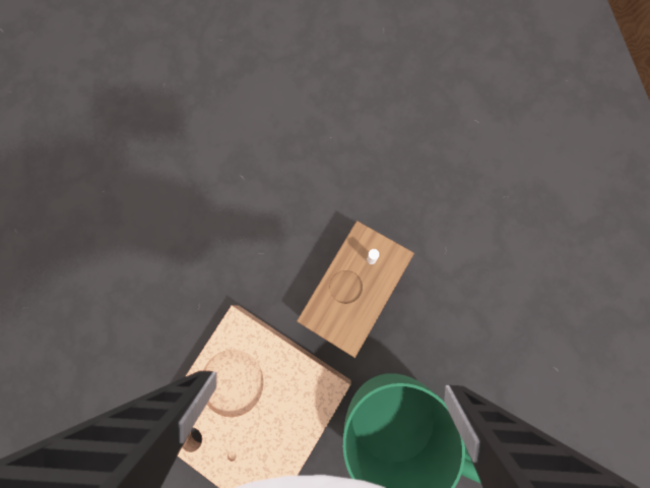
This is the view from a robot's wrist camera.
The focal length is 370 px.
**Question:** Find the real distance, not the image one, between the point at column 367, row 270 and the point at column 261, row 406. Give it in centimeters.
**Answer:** About 13.2 cm

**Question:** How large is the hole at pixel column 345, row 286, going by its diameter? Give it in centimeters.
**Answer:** About 2.5 cm

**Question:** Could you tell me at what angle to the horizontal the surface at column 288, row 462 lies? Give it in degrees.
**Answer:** About 0 degrees

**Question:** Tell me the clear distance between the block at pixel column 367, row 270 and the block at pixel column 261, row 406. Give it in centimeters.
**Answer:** About 2.0 cm

